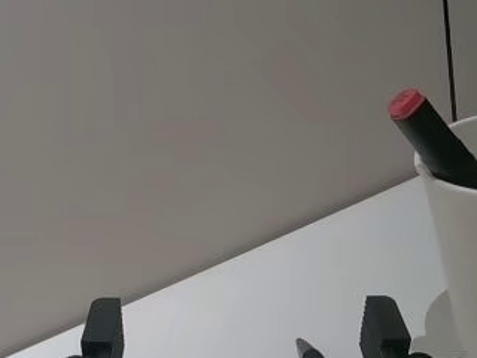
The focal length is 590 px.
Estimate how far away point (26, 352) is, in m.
0.396
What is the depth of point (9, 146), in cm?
35.8
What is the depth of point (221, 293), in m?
0.404
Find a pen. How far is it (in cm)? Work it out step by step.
Pixel: (443, 154)
Opposite edges: (424, 161), (455, 136)
Size in pixels = sqrt((455 - 424)^2 + (161 - 136)^2) = 40 px
Real size ≈ 1.5 cm
Depth = focal length * real size / size in pixels = 590 * 1.5 / 40 = 22.1 cm
